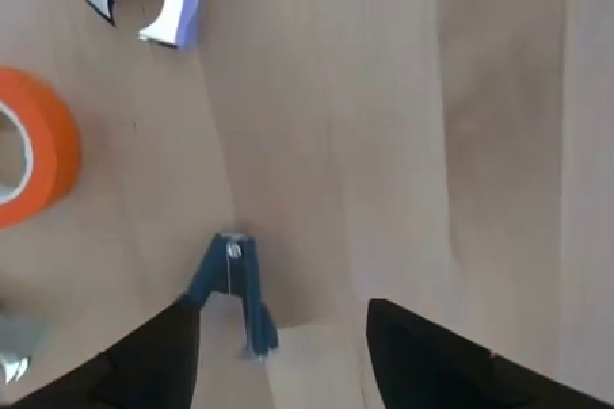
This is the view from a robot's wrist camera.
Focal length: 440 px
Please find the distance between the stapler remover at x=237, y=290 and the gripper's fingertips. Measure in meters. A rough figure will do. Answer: 0.09
